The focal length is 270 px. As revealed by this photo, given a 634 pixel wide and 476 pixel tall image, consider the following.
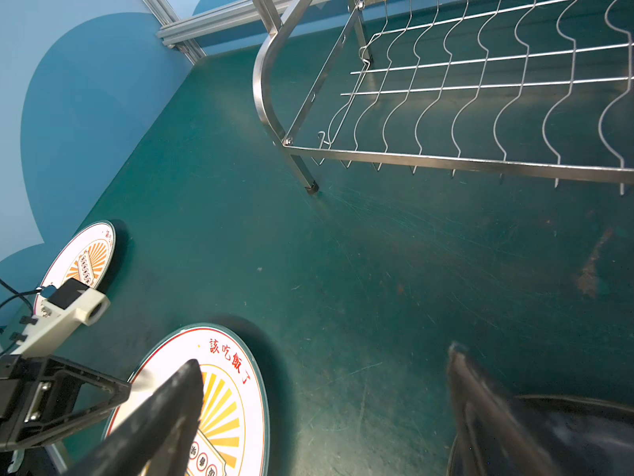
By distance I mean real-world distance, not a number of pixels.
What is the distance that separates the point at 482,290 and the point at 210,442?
28.0cm

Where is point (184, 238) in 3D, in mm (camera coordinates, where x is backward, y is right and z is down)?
(-414, -204, -2)

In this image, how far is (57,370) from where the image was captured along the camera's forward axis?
0.259m

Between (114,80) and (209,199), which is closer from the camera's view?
(209,199)

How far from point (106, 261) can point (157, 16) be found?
581 mm

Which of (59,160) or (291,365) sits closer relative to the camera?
(291,365)

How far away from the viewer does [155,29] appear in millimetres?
636

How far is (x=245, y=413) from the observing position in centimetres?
25.9

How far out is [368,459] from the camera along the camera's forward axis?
21.6 centimetres

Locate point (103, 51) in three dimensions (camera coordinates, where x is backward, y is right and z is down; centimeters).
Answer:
(-56.5, -47.4, -38.7)

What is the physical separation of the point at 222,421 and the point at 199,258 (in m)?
0.193

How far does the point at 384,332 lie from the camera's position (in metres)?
0.246

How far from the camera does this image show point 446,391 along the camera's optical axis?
0.696 feet

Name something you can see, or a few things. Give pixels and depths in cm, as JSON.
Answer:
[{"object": "black plate", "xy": [593, 436], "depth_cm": 16.8}]

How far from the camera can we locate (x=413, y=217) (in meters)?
0.277

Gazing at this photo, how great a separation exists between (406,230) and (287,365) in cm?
17.2

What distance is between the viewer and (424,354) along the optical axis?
0.746 feet

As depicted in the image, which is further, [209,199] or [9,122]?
[9,122]
